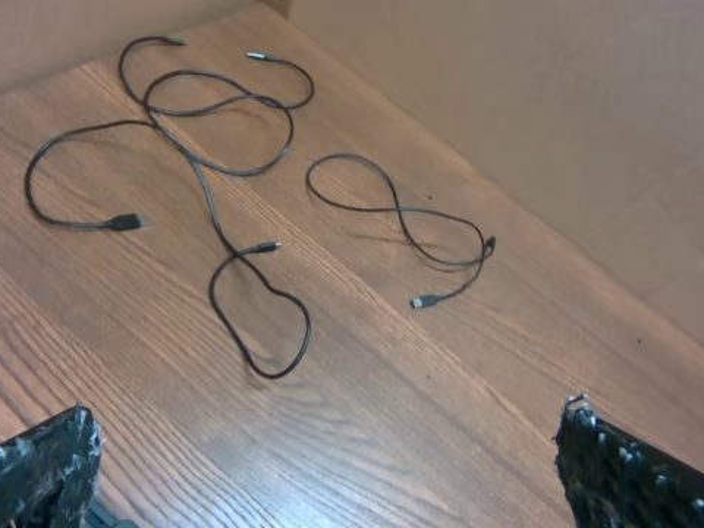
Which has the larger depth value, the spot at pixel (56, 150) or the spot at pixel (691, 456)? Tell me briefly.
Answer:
the spot at pixel (691, 456)
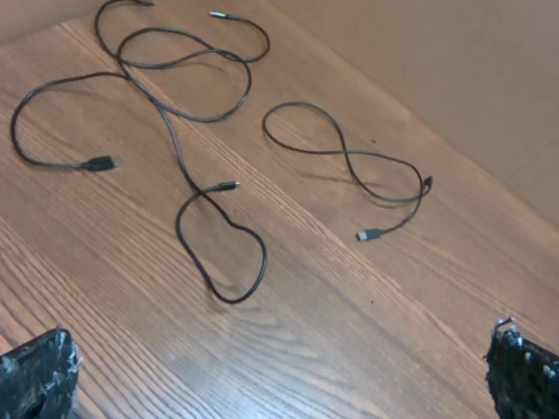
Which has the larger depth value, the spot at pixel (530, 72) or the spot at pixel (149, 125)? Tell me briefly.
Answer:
the spot at pixel (530, 72)
